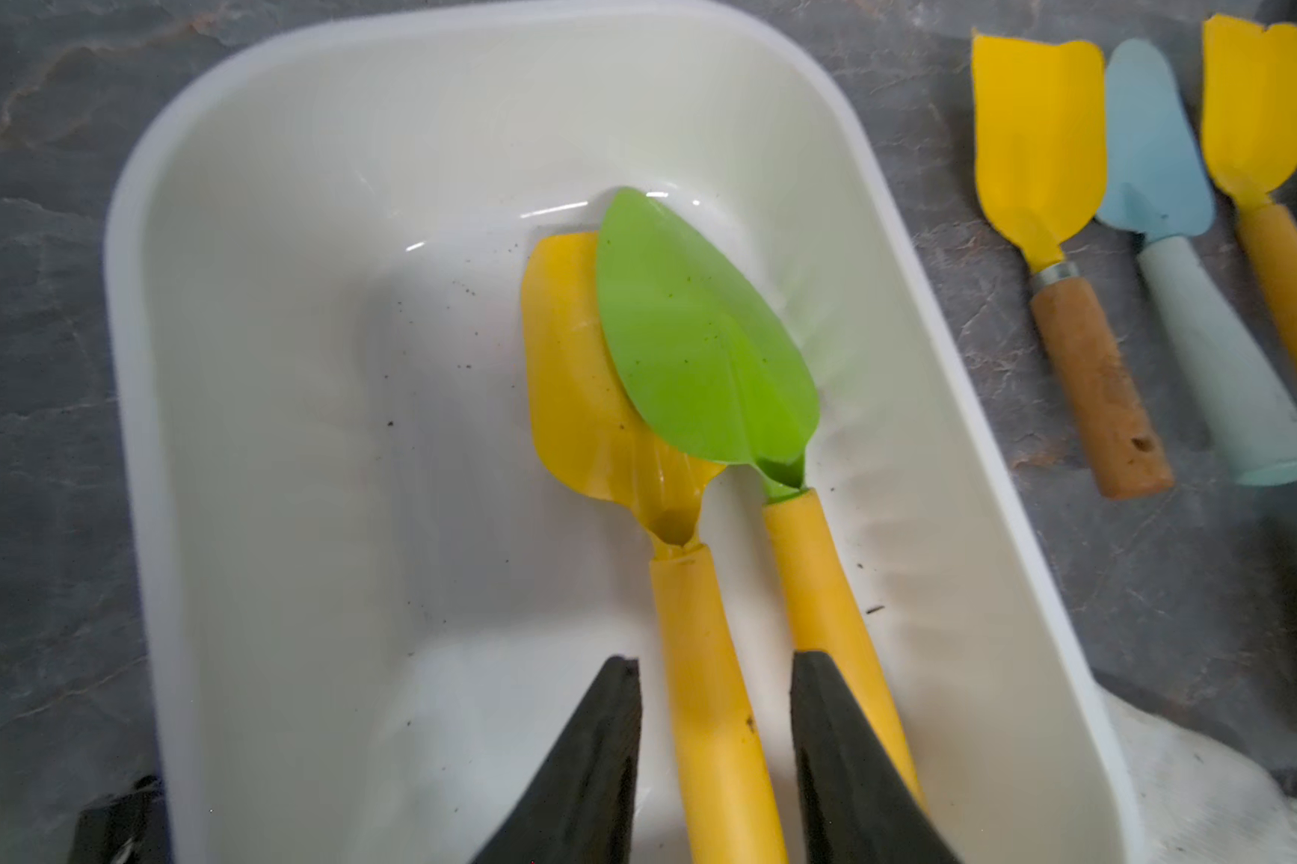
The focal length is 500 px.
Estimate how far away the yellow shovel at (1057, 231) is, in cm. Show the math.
Physical size ≈ 18.3 cm
Edge pixels: (1026, 41), (1102, 493)
Size in the image = √((1102 − 1026)² + (493 − 41)²) = 458 px
Distance = focal length × physical size ÷ size in the image = 500 × 18.3 ÷ 458 = 20.0 cm
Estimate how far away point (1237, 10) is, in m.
0.304
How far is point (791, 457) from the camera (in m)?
0.151
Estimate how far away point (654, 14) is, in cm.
13.1
